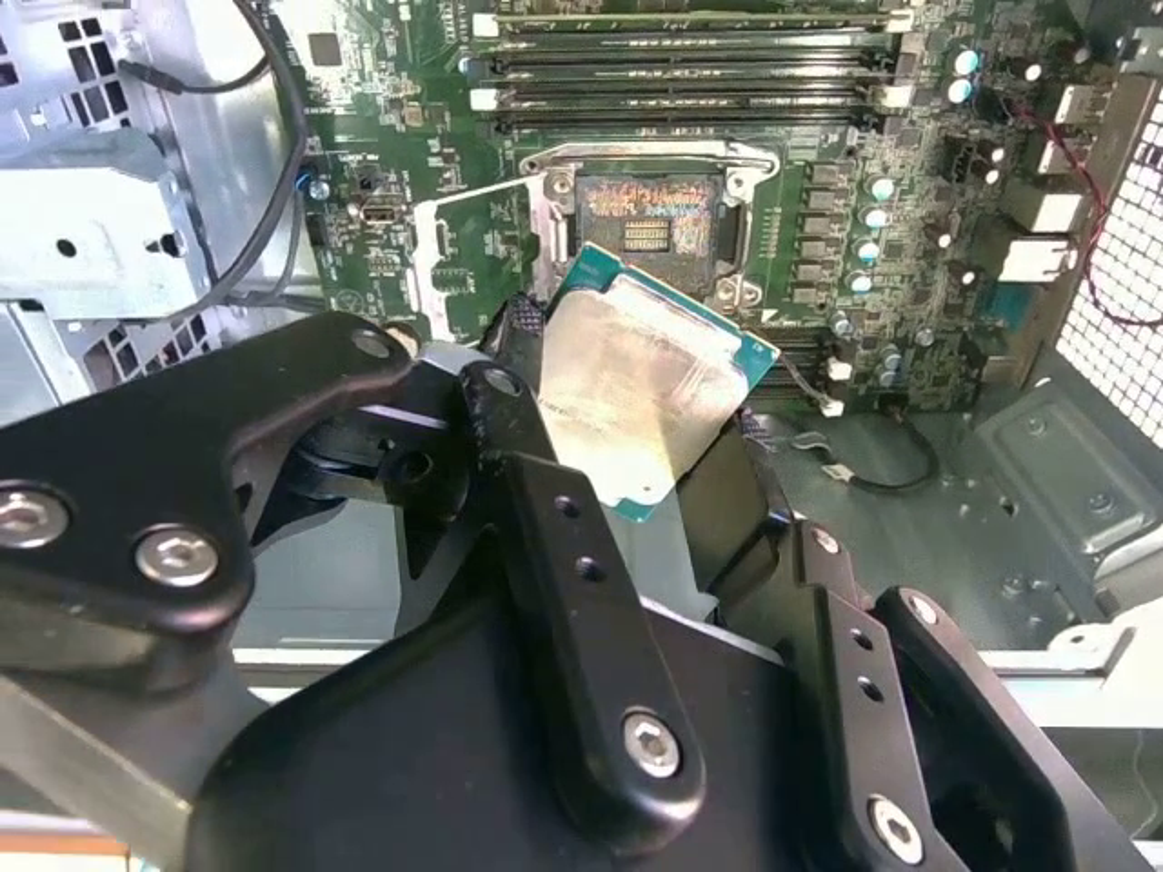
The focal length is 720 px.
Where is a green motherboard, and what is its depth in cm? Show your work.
Location: (842, 171)
Endpoints: (308, 205), (1083, 205)
Size in pixels = 1083 − 308 = 775 px
True size ≈ 30.1 cm
Distance = focal length × true size / size in pixels = 720 × 30.1 / 775 = 28.0 cm
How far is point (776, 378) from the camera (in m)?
0.339
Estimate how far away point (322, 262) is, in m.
0.313
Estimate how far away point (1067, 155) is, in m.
0.245
